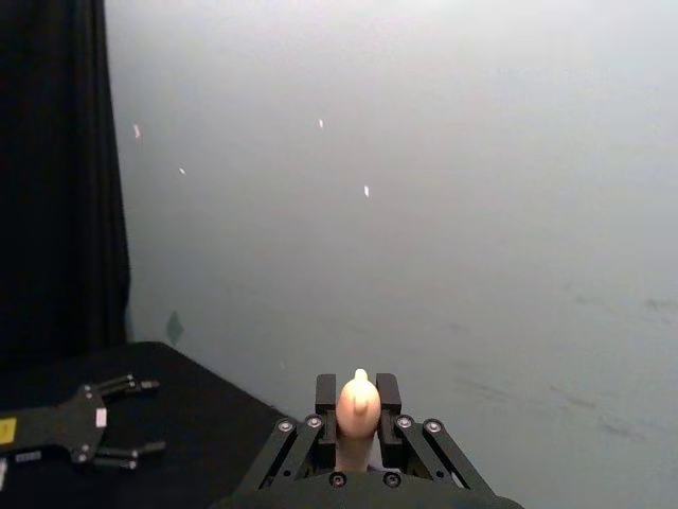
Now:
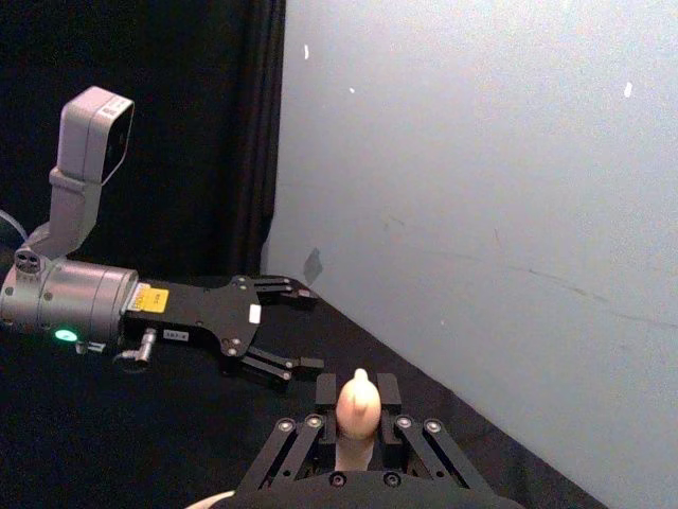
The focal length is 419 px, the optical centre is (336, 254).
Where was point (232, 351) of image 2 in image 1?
[82, 458]
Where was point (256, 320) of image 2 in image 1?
[103, 423]
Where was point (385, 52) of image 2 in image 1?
[204, 141]
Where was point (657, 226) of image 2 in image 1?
[398, 286]
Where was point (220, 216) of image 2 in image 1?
[74, 292]
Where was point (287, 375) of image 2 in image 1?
[133, 464]
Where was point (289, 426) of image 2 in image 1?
on the gripper
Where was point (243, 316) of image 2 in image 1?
[90, 422]
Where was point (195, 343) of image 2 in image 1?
[48, 457]
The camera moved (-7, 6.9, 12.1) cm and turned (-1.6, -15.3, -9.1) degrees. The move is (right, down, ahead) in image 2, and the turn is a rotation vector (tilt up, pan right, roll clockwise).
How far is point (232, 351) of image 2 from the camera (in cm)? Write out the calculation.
In image 1: (82, 458)
Lens distortion: small
Corrected for the turn = (82, 458) rotated by (1.6, 15.3, 9.1) degrees = (195, 392)
Shift in y = 392 - 351 = 41 px
Pixels from centre = 392 - 254 = 138 px
Depth = (focal length × move down - pixels from centre × move ahead) / shift = (419 × 6.9 - 138 × 12.1) / 41 = (2891.1 - 1669.8) / 41 = 1221.3 / 41 = 29.8 cm
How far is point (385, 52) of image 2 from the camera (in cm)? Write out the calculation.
In image 1: (204, 141)
Lens distortion: small
Corrected for the turn = (204, 141) rotated by (1.6, 15.3, 9.1) degrees = (338, 123)
Shift in y = 123 - 52 = 71 px
Pixels from centre = 123 - 254 = -131 px
Depth = (focal length × move down - pixels from centre × move ahead) / shift = (419 × 6.9 - (-131) × 12.1) / 71 = (2891.1 - (-1585.1)) / 71 = 4476.2 / 71 = 63.0 cm
